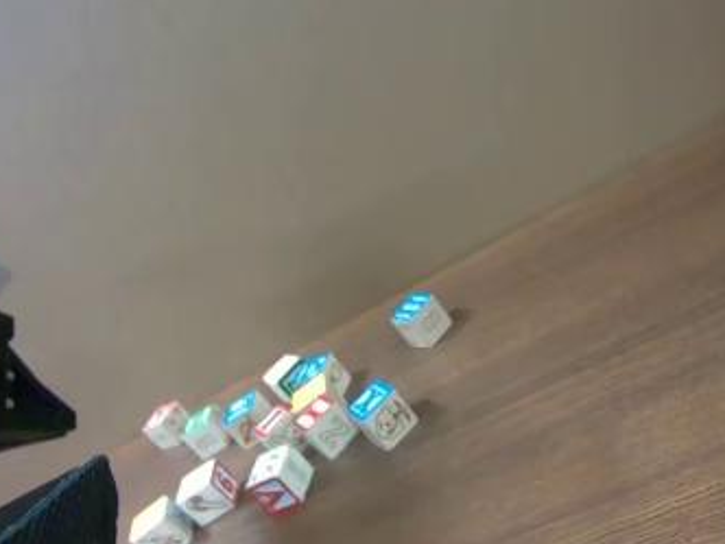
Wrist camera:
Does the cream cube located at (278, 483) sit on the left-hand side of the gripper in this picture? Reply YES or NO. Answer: YES.
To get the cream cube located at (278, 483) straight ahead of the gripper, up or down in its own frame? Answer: Down.
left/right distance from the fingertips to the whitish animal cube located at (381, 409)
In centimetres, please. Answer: Left 5.2 cm.
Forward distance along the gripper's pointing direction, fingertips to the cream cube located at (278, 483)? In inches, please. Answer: About 11.2 in.
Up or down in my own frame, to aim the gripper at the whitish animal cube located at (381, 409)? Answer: Down.
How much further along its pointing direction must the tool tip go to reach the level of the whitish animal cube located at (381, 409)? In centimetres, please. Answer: About 30.1 cm.
